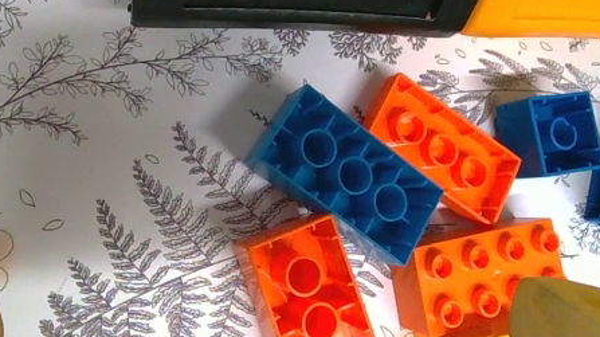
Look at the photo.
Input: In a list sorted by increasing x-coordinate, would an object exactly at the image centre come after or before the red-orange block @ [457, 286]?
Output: before
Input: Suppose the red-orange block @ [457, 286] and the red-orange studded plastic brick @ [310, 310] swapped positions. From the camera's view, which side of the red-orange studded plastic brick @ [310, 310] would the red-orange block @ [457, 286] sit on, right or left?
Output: left
